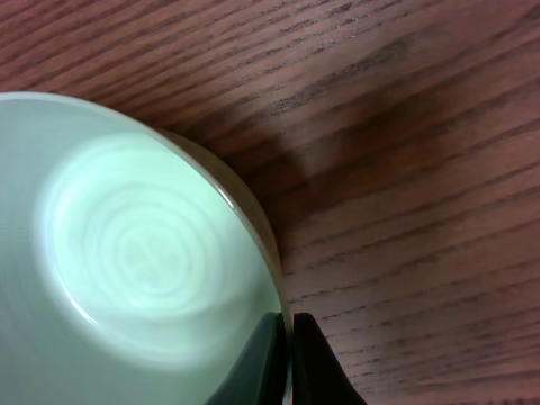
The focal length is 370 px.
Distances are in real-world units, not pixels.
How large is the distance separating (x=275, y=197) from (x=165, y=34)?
0.207 ft

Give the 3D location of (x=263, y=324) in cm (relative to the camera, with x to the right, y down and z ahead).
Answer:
(-0.1, 2.8, 8.5)

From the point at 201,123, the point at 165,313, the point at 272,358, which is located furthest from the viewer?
the point at 165,313

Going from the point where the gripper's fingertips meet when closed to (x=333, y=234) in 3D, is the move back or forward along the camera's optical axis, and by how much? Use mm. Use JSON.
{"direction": "forward", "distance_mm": 30}

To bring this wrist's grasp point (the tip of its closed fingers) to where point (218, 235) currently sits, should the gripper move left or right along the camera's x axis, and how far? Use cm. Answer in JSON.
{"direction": "left", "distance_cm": 2.2}

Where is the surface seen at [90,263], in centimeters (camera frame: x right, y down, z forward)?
(-7.1, 2.4, 14.8)

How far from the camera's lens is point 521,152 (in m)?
0.11

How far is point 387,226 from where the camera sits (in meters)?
0.12

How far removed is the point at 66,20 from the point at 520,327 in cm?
18.5

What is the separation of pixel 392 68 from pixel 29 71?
0.401ft

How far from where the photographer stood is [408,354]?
5.21 inches

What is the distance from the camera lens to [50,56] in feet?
0.41

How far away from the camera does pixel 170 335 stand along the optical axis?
15.0cm

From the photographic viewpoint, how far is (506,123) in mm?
105

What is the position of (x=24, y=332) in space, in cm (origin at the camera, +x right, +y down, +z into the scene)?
(-9.1, 4.8, 13.7)

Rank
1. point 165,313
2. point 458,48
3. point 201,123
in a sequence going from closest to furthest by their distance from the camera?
point 458,48 → point 201,123 → point 165,313

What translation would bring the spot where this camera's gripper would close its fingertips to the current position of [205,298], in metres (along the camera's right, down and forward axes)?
(-0.029, 0.003, 0.049)

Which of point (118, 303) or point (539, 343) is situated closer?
point (539, 343)

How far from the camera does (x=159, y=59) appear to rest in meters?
0.12

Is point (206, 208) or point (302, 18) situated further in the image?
point (206, 208)

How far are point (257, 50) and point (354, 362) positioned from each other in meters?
0.12

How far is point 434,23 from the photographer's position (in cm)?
10.2

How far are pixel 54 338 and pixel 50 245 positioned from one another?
0.116 feet

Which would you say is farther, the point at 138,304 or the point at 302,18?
the point at 138,304

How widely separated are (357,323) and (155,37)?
0.12 metres

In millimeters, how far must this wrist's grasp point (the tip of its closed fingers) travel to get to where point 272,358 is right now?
26

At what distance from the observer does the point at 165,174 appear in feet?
0.43
